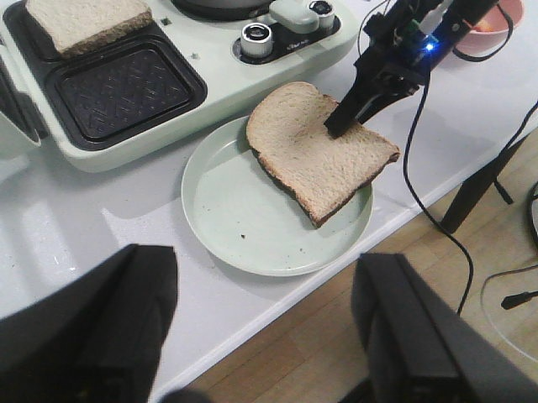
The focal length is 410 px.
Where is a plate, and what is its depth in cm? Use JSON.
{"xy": [247, 222], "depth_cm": 39.3}
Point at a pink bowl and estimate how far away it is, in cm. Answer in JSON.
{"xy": [477, 41], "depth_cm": 48.2}
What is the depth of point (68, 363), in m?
0.073
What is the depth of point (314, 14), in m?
0.415
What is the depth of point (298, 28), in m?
0.412
